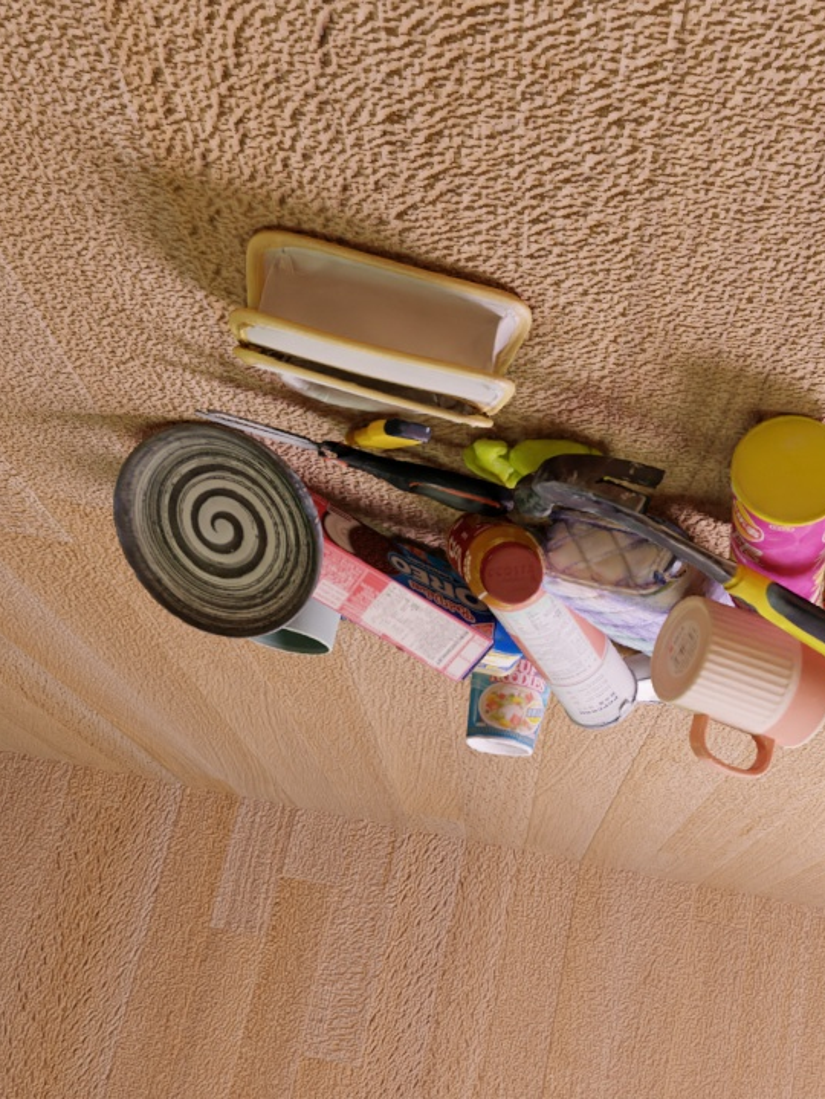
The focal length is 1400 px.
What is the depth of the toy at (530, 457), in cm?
95.8
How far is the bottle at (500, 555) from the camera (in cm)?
100.0
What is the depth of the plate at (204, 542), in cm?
107.9
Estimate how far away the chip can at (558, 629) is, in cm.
117.5
